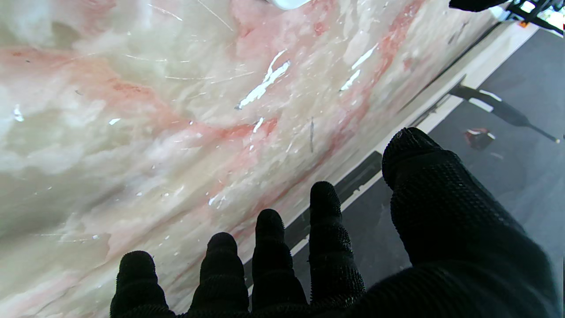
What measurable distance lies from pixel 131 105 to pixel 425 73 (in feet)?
2.12

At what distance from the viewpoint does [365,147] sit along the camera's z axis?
2.000 feet

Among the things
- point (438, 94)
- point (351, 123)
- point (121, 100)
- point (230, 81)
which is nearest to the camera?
point (121, 100)

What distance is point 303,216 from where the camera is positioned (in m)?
0.56

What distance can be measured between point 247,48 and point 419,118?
0.63 meters

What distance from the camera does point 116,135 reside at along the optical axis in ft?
0.44

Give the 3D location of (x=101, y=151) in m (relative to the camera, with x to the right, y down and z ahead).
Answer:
(-0.100, -0.006, 0.135)

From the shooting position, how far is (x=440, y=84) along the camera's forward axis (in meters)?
0.68

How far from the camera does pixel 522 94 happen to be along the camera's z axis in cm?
63.0

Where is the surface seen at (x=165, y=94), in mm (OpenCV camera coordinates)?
(-65, -39, 139)

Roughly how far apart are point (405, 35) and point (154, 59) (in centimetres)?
33.7

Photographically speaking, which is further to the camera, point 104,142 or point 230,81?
point 230,81

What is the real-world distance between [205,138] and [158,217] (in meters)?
0.09

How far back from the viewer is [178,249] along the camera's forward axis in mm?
292

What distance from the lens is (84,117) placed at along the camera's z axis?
4.58 inches

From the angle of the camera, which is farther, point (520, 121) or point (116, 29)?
point (520, 121)

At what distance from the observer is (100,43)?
10.1 cm

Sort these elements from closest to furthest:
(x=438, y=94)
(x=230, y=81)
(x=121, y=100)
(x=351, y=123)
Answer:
(x=121, y=100)
(x=230, y=81)
(x=351, y=123)
(x=438, y=94)

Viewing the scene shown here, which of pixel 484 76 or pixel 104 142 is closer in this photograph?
pixel 104 142

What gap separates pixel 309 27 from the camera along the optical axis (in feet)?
0.60

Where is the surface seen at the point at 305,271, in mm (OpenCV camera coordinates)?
(55, 229, 504)

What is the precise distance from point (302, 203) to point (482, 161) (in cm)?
43.4

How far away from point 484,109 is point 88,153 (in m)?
0.82
